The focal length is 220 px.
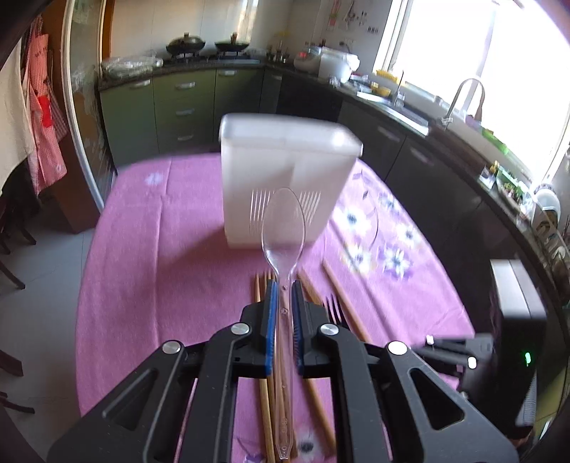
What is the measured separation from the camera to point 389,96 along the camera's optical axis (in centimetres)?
110.5

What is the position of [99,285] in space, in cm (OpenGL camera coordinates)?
(-24.8, -7.0, -21.3)

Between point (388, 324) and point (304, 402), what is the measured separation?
0.496 ft

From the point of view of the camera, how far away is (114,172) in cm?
136.7

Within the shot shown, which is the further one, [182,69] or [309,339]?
[182,69]

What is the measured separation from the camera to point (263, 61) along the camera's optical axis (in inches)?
56.42

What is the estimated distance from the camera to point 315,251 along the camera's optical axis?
316 mm

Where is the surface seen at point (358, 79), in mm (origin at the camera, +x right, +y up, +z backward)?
(491, 998, -1101)

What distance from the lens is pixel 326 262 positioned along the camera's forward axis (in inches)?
12.07

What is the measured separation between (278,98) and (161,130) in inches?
36.27

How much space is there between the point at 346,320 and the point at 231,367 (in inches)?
8.84

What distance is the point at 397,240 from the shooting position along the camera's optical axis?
36.5 cm

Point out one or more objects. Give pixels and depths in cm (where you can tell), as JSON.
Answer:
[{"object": "white slotted utensil holder", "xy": [285, 171], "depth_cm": 21.2}, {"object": "sink", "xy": [412, 120]}, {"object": "clear plastic spoon", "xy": [283, 228]}]

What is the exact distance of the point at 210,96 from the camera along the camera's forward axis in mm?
1373

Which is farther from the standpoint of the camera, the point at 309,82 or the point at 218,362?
the point at 309,82

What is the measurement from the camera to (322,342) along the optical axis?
0.076m

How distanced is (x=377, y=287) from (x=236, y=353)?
0.271m

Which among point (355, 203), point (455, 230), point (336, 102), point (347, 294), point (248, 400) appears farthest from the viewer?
point (336, 102)
